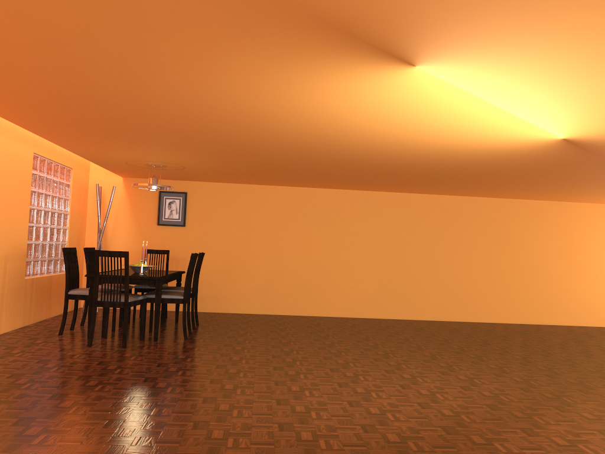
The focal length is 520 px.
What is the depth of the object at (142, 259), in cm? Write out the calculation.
Endpoints: (143, 240), (141, 275)
Actual span ≈ 32.9 cm
Apparent span = √((143 - 141)² + (275 - 240)²) = 35 px
Distance from the camera = focal length × actual span / apparent span = 520 × 32.9 / 35 = 488.8 cm
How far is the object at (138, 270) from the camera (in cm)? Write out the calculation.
Endpoints: (128, 266), (154, 268)
Actual span ≈ 26.0 cm
Apparent span = √((154 - 128)² + (268 - 266)²) = 26 px
Distance from the camera = focal length × actual span / apparent span = 520 × 26.0 / 26 = 520.0 cm
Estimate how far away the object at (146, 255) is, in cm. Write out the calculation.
Endpoints: (147, 240), (144, 266)
Actual span ≈ 27.2 cm
Apparent span = √((147 - 144)² + (266 - 240)²) = 26 px
Distance from the camera = focal length × actual span / apparent span = 520 × 27.2 / 26 = 544.0 cm
